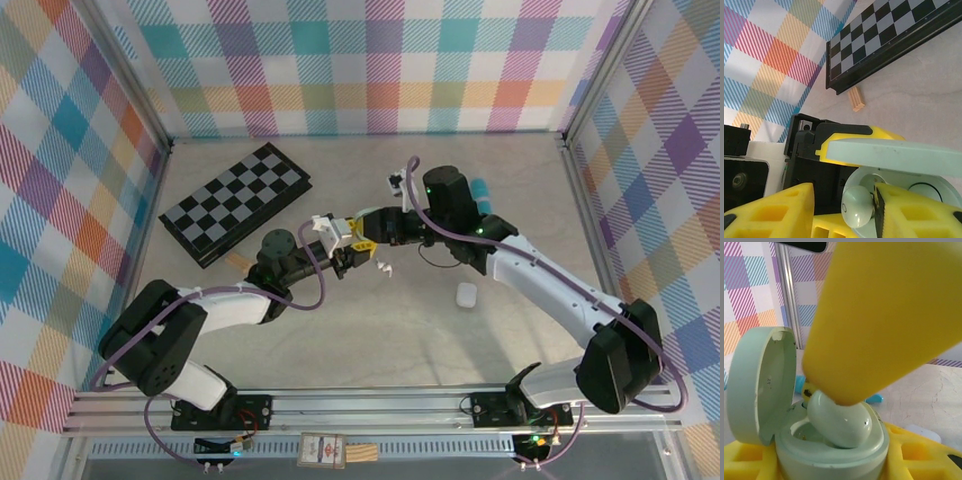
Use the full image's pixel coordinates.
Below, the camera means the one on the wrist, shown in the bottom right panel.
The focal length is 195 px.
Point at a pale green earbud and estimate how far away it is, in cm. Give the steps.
Position in the image: (844, 422)
Endpoints: (807, 411), (871, 431)
Size in pixels = √((871 − 807)² + (431 − 411)²) = 67 px
Actual size ≈ 2.0 cm
Distance = focal length × actual size ÷ size in pixels = 195 × 2.0 ÷ 67 = 5.8 cm
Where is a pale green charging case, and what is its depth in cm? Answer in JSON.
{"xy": [829, 453], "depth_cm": 5.3}
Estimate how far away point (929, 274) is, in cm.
2.9
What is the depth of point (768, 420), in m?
0.072
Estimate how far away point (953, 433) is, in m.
0.346
